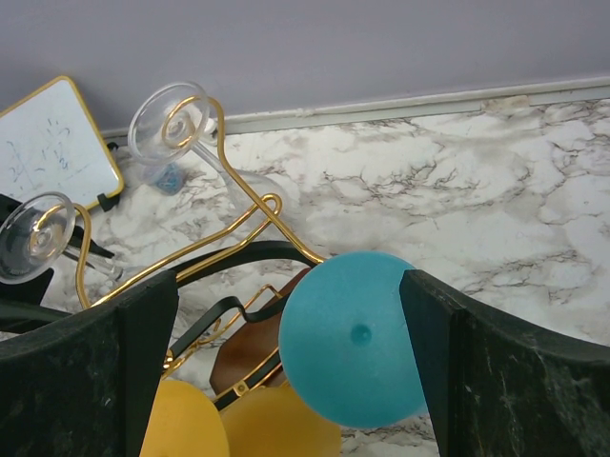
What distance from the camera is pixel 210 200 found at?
22.92 inches

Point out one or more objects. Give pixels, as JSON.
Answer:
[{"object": "teal glass", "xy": [353, 338]}]

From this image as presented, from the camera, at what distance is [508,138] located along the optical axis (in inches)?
17.52

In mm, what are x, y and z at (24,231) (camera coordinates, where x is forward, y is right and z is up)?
(271, -206, -1)

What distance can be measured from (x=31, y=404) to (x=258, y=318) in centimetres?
24.4

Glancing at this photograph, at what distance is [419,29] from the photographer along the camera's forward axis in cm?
42.4

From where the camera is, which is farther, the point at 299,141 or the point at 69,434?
the point at 299,141

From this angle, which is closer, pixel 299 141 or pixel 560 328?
pixel 560 328

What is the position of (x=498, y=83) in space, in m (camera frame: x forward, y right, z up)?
(0.474, 0.244, 0.188)

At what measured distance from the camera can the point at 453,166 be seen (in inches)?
18.04

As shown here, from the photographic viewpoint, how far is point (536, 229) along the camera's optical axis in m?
0.398

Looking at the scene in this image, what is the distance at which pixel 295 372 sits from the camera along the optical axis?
165mm

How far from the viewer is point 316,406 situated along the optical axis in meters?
0.156

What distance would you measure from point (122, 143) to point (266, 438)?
0.652 metres

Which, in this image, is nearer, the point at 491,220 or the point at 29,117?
the point at 491,220

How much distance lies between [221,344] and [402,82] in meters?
0.423

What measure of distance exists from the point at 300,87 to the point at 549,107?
32.3 cm

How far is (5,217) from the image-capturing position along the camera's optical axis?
286mm
